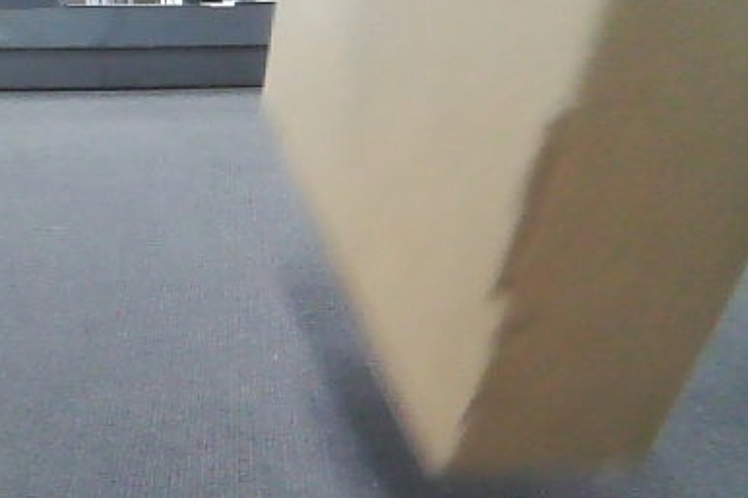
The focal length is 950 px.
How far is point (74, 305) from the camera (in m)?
0.481
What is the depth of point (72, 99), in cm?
95.0
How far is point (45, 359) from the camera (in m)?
0.425
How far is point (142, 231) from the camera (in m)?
0.581
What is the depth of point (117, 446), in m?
0.355
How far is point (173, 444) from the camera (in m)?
0.356
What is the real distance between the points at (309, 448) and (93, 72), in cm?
70.9
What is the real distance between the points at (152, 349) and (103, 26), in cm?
60.5
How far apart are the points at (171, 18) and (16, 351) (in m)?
0.600
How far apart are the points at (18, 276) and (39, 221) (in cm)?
9.6
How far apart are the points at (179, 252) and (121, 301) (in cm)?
7.3
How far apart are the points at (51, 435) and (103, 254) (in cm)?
20.0
